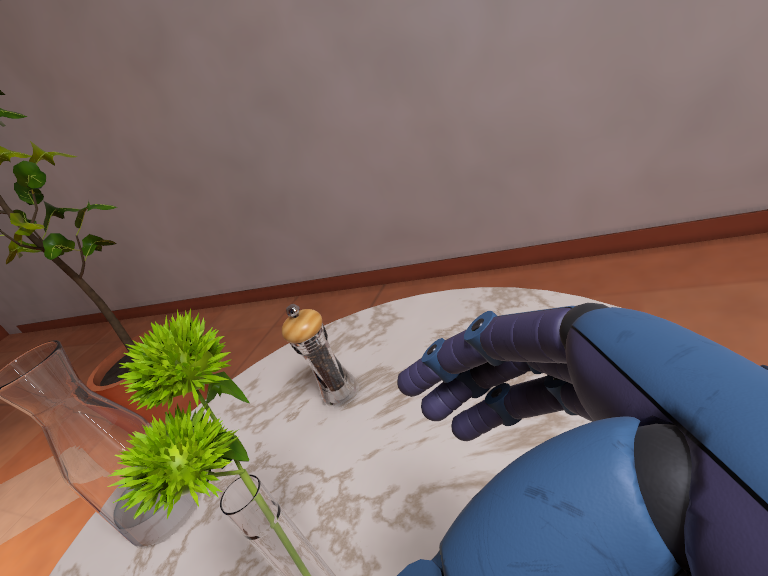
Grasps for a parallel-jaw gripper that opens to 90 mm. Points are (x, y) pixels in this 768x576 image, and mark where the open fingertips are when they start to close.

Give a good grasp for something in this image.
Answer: [[275, 334], [329, 322]]

